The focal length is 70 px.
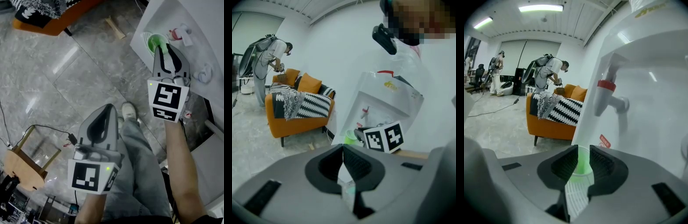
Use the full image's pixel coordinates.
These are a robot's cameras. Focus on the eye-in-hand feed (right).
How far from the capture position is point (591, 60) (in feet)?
3.91

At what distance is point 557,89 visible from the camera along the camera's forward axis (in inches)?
72.09

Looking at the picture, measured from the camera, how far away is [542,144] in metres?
0.70

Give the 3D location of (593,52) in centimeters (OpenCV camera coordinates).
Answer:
(35.3, -138.2, 118.2)

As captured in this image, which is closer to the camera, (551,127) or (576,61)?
(551,127)

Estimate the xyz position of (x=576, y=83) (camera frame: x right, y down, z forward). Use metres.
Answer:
(-0.008, -1.047, 2.317)

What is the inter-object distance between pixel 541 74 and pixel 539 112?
3.495ft

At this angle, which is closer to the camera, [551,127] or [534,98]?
[534,98]

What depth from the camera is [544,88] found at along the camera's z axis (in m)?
1.31

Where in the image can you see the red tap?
(605, 86)

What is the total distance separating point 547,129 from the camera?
566mm

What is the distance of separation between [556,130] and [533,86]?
238.2 centimetres

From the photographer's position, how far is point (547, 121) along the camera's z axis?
0.53 meters

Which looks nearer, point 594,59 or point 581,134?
point 581,134

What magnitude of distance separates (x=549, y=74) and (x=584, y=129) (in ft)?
4.80

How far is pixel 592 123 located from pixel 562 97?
1.413 feet

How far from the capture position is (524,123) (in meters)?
0.94

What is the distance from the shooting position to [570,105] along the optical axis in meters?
0.52
